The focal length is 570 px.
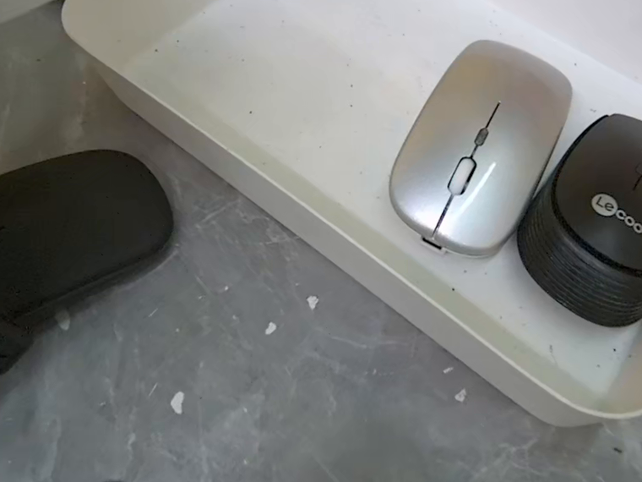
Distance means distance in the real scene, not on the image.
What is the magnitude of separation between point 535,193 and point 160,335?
6.16 inches

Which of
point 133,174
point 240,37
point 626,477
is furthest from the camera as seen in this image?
point 240,37

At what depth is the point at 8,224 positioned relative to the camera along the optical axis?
22.1 centimetres

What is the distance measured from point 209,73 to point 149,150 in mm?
51

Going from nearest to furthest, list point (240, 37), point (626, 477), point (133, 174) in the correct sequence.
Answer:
point (626, 477)
point (133, 174)
point (240, 37)

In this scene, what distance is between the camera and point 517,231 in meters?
0.227

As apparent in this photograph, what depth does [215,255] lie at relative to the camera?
23.4 centimetres

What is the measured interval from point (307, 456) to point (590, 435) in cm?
9.9

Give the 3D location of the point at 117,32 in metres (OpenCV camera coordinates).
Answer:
(-0.095, -0.094, 0.277)

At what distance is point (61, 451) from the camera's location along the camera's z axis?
20.3cm

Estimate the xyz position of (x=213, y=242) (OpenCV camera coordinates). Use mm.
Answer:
(-42, -1, 237)

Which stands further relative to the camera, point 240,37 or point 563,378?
point 240,37

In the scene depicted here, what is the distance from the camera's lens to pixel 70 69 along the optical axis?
0.286 meters

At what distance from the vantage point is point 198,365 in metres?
0.214

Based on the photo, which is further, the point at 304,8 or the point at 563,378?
the point at 304,8

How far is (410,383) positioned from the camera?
0.685 ft

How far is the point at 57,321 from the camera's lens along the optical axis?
0.223m

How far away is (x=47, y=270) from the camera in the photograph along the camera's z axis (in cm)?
21.4

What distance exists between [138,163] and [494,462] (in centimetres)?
17.7

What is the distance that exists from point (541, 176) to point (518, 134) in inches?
1.08

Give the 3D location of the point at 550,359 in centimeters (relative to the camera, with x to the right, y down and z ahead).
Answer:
(8.7, 4.1, 21.0)

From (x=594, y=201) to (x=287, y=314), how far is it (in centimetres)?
12.2

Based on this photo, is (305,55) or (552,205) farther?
(305,55)
